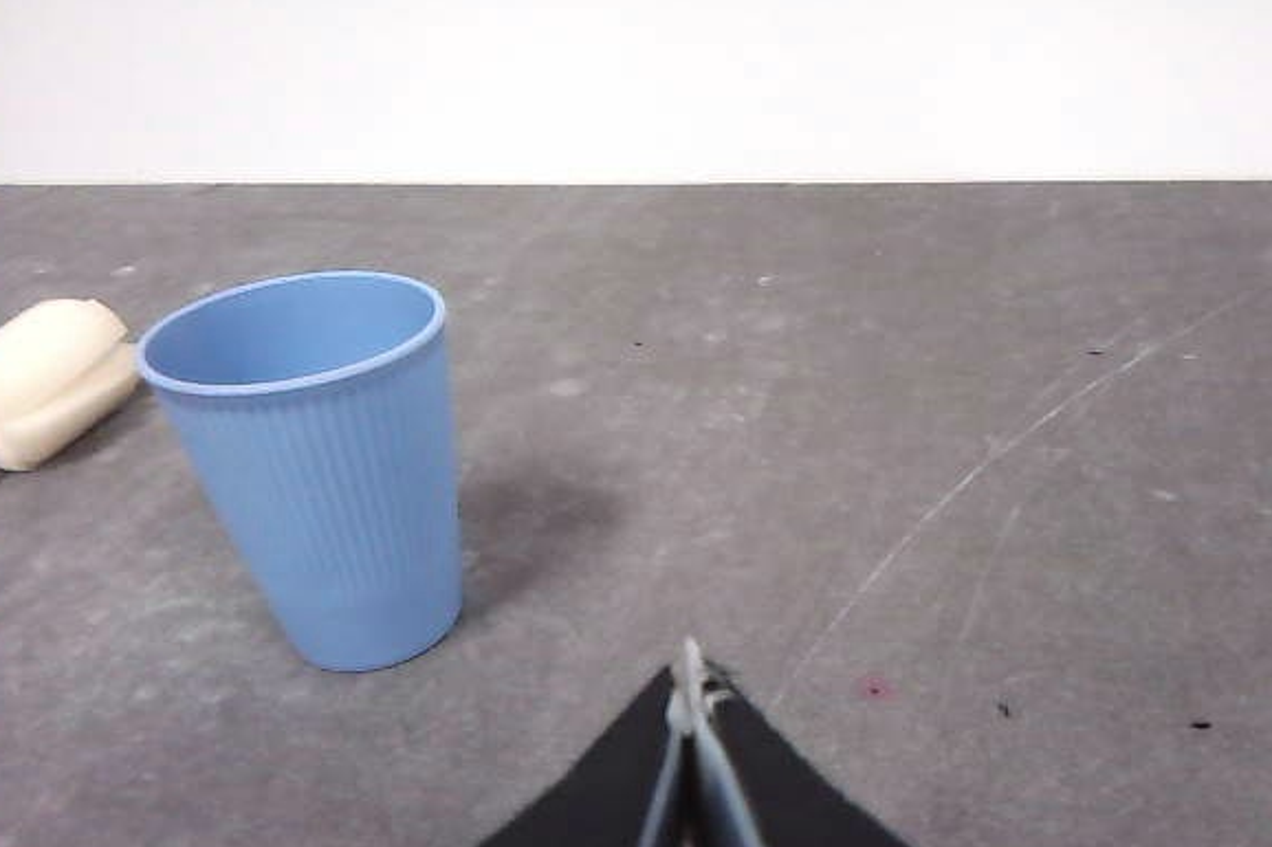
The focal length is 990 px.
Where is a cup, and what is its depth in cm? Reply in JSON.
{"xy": [318, 465], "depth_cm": 26.2}
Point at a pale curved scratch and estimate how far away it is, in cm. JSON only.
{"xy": [927, 518], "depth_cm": 36.7}
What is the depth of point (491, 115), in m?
0.72
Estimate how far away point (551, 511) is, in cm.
38.4
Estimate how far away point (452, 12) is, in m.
0.69
